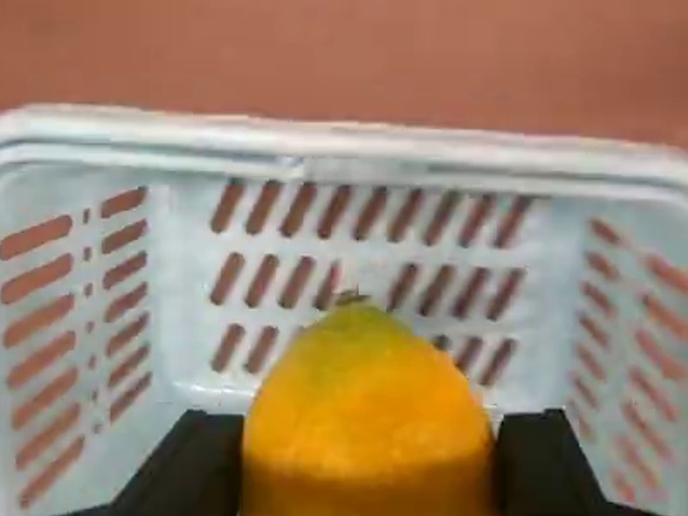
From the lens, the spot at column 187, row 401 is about 44.5cm away.
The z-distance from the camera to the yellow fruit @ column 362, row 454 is 12.3cm.
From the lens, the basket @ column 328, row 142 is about 22.3cm away.
